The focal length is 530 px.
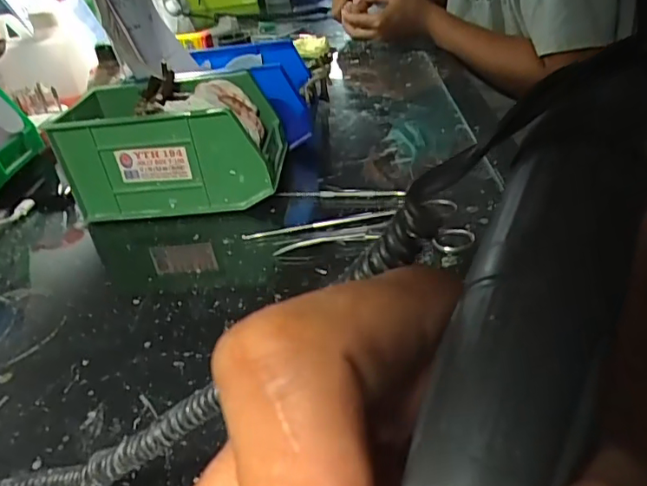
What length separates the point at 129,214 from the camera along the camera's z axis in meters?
0.45

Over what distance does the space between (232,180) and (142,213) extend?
0.08 m

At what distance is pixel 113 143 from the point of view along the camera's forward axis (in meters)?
0.41

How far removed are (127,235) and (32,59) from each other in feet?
1.26

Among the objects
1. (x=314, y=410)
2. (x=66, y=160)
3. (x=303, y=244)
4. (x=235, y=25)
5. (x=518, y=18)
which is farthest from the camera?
(x=235, y=25)

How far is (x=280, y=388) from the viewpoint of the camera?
0.07 meters

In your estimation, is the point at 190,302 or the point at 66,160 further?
the point at 66,160

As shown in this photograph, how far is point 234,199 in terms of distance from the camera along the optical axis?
433 millimetres

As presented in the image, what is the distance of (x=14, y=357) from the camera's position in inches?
12.44

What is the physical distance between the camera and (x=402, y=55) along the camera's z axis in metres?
0.78

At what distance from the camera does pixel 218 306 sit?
33.9cm

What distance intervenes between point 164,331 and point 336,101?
1.336ft

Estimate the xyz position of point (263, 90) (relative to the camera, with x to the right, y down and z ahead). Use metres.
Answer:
(-0.055, -0.138, 0.483)

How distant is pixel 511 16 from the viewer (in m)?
0.69

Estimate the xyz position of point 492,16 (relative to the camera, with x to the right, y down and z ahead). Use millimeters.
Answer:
(233, -312, 735)

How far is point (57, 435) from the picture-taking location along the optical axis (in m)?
0.27

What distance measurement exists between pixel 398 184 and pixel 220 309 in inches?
7.44

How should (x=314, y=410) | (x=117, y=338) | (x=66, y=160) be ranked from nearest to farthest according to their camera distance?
(x=314, y=410), (x=117, y=338), (x=66, y=160)

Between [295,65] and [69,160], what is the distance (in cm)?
24.8

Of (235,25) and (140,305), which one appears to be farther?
(235,25)

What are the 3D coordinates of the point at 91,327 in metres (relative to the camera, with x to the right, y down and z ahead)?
(-0.146, 0.053, 0.335)

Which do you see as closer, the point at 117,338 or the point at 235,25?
the point at 117,338

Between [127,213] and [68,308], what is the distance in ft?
0.38
